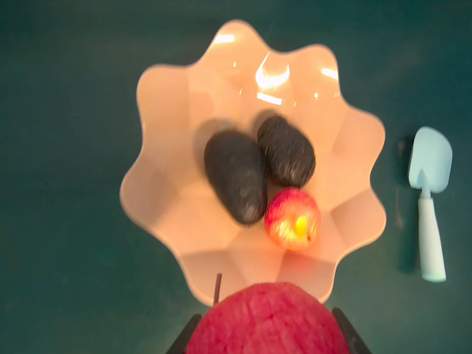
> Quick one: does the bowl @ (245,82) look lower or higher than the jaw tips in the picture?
higher
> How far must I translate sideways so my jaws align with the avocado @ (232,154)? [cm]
left by 3.0cm
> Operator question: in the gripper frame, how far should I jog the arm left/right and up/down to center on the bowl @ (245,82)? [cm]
left by 2.1cm, then up by 7.2cm
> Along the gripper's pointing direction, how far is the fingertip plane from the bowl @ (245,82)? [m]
around 0.183m
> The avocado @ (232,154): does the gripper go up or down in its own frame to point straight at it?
up
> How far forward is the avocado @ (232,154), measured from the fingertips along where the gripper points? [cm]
around 12.1cm
